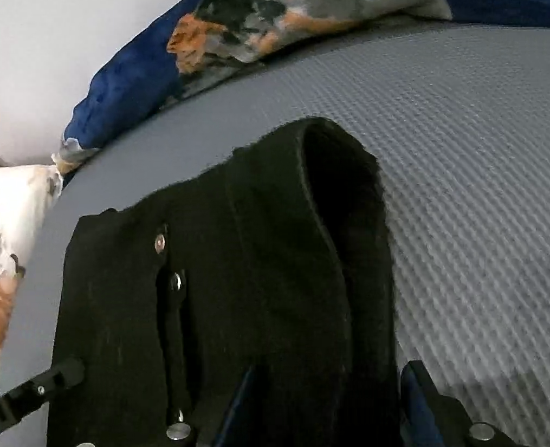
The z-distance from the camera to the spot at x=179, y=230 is 16.3 cm.
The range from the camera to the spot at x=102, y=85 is 40.1 cm.
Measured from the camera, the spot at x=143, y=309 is 15.9 cm away.
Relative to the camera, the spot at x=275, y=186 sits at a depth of 10.9 cm.
